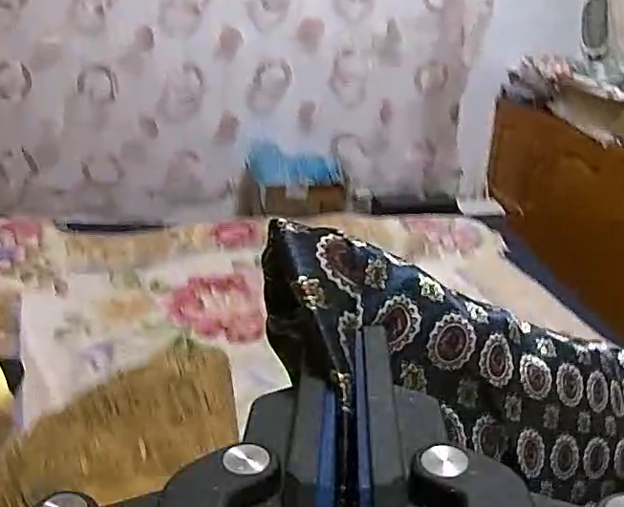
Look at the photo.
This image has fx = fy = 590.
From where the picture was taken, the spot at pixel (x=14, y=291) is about 42.4 in away.
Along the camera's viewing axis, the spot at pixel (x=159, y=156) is 78.7 in out.
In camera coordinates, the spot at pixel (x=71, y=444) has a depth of 15.0 in.
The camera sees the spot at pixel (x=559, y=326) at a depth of 44.0 in.
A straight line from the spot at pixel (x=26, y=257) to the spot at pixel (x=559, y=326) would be 44.6 in long.
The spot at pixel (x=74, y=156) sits 75.9 in from the camera.
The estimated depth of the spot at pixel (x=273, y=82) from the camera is 78.3 in.
